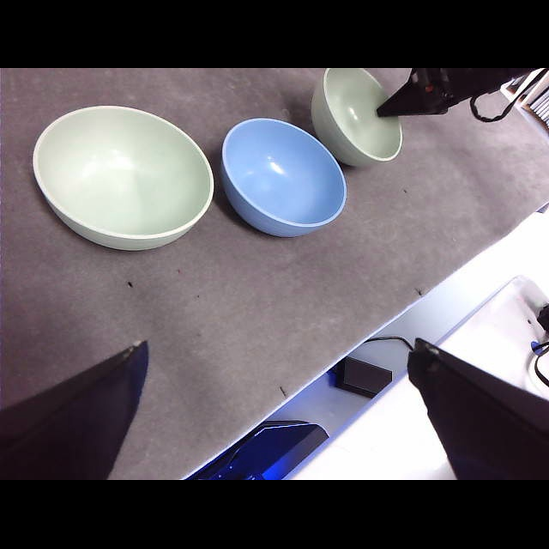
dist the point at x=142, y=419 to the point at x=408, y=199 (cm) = 44
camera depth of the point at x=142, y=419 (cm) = 29
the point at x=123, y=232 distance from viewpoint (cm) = 34
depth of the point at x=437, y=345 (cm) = 46
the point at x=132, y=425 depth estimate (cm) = 28
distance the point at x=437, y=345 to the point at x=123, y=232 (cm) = 36
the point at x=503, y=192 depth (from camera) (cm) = 67
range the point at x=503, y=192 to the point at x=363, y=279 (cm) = 40
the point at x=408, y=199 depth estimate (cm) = 55
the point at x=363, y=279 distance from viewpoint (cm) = 44
